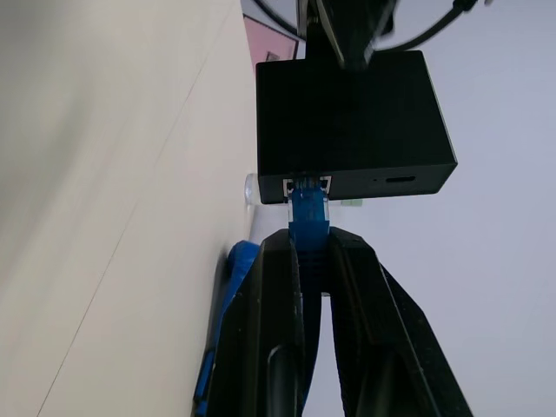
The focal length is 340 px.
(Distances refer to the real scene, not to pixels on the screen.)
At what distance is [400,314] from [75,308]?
0.656ft

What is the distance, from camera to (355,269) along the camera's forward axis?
0.072 m

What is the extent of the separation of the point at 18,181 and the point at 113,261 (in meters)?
0.108

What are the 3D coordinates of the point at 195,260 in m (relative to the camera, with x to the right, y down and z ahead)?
(-0.095, 0.064, 0.421)

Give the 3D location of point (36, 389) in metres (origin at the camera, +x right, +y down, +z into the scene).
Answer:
(-0.120, 0.092, 0.172)

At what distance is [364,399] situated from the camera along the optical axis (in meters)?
0.062

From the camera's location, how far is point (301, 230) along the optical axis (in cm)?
9.7

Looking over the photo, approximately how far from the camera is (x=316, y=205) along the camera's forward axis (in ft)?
0.326

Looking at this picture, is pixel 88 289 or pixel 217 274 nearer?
pixel 88 289

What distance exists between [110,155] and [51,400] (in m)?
0.146

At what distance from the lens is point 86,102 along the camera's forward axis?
0.632 ft

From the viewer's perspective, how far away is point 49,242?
17.0 centimetres

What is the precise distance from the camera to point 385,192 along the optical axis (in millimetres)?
108

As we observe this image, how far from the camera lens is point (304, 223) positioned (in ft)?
0.320

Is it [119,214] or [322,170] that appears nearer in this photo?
[322,170]

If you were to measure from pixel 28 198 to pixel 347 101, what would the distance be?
14.4 centimetres

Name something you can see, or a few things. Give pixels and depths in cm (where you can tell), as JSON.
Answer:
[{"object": "small black box", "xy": [352, 126], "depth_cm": 10.2}, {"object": "blue Ethernet cable", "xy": [306, 217]}]

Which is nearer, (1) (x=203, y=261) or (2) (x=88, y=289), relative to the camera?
(2) (x=88, y=289)
